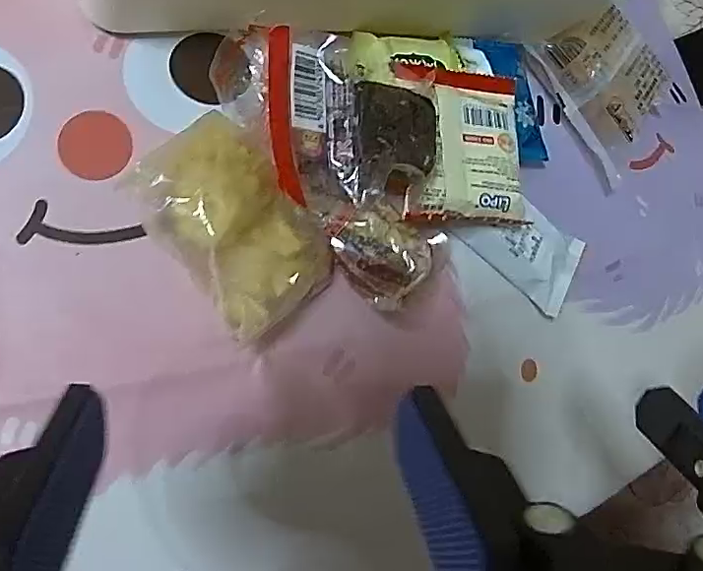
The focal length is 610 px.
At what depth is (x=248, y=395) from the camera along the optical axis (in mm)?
255

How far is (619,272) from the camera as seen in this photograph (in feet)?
1.212

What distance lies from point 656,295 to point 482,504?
0.356m

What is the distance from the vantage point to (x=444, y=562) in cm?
9.1

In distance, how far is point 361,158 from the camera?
249 millimetres

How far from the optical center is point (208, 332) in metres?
0.252

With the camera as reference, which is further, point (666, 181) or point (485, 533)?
point (666, 181)

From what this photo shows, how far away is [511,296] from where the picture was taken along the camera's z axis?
324 millimetres

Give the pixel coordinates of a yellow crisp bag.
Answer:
(233,224)

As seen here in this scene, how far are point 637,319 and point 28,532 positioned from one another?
381 millimetres

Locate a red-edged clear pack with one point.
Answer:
[305,110]

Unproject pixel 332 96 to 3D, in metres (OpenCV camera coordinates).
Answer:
(-0.007, -0.082, 0.255)

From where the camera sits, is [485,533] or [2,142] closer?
[485,533]

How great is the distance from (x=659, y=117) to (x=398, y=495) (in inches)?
13.82

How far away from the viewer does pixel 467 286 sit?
312mm

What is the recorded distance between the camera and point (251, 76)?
261 millimetres

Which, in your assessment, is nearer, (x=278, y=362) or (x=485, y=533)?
(x=485, y=533)

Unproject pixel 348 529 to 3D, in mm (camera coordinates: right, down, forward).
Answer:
(2, 113, 266)

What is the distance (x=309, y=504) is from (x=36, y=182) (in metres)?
0.185
